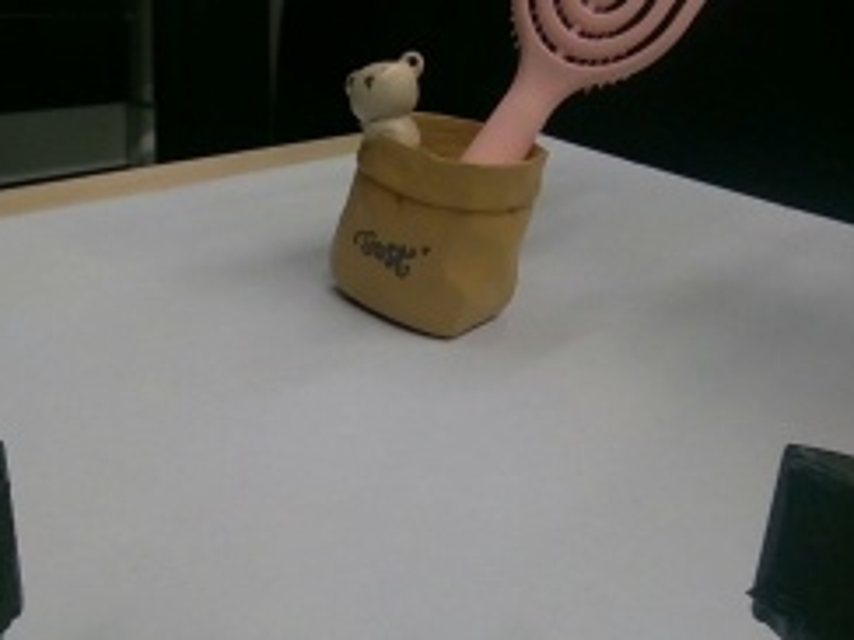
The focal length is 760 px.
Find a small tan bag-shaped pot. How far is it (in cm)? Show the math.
Position in the image: (435, 218)
Edges: (348, 197), (516, 247)
Size in the image = √((516 − 348)² + (247 − 197)²) = 175 px
Physical size ≈ 7.5 cm
Depth = focal length × physical size / size in the image = 760 × 7.5 / 175 = 32.6 cm
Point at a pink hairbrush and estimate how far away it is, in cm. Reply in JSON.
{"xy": [589, 40], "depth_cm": 29.4}
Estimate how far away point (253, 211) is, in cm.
44.8
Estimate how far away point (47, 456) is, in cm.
23.9
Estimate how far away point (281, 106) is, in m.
1.88
